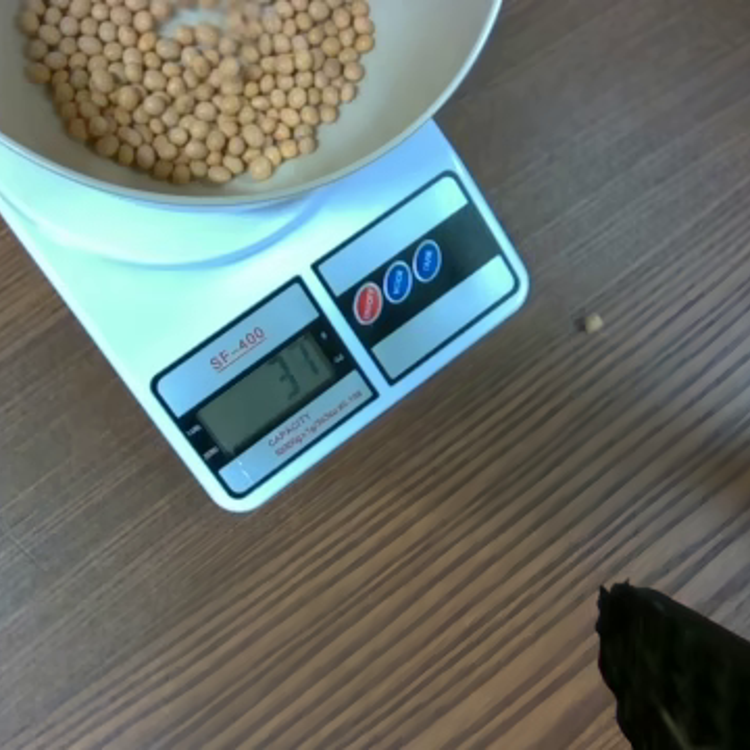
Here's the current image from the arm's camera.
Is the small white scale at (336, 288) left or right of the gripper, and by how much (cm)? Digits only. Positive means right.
1.3
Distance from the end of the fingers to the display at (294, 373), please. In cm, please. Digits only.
16.0
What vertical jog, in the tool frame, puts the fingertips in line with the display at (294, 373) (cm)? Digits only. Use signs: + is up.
-3.7
